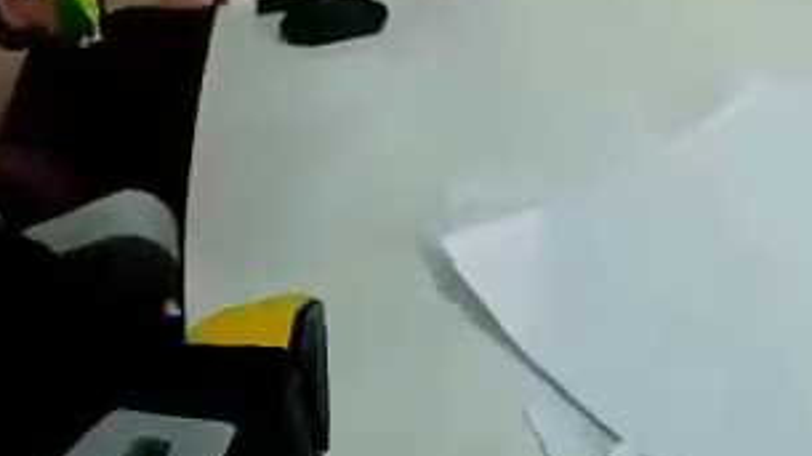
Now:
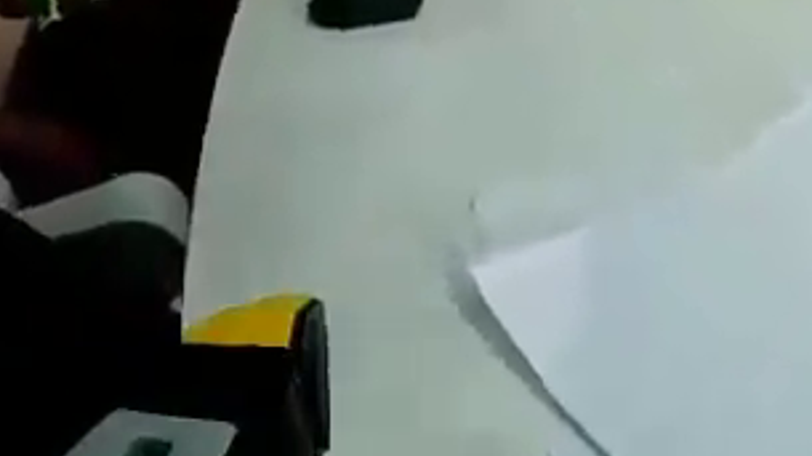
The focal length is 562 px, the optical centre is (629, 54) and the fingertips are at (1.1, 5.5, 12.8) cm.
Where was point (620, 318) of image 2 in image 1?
[580, 282]
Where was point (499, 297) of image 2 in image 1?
[470, 269]
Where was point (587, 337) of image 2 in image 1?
[554, 302]
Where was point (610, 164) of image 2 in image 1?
[569, 152]
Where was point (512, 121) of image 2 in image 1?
[476, 119]
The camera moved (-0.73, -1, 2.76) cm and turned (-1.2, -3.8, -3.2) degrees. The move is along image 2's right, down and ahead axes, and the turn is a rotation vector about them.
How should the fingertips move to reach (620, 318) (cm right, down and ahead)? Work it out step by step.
In image 1: (580, 282)
Lens distortion: too large to triangulate
Depth by eye ≈ 20.6 cm
Right of the camera ≈ -0.4 cm
Down from the camera ≈ 10.5 cm
From the fingertips = (right, down, depth) − fingertips = (-0.4, 10.5, 20.6) − (1.1, 5.5, 12.8) = (-1.5, 5.0, 7.8) cm
Between the fingers? no
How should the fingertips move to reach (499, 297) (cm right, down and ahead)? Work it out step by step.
In image 1: (470, 269)
Lens distortion: large, but it has little effect on this depth
Without the rotation = (470, 269) rotated by (1.2, 3.8, 3.2) degrees = (500, 244)
Disparity in y = 244 − 297 = -53 px
Pixels from centre = 244 − 54 = 190 px
Depth = (focal length × move down − pixels from centre × move ahead) / disparity = (562 × (-1) − 190 × 2.76) / (-53) = (-562 − 524.4) / (-53) = -1086.4 / (-53) = 20.5 cm
Right of the camera ≈ -5.2 cm
Down from the camera ≈ 9.7 cm
From the fingertips = (right, down, depth) − fingertips = (-5.2, 9.7, 20.5) − (1.1, 5.5, 12.8) = (-6.3, 4.2, 7.7) cm
Between the fingers? no
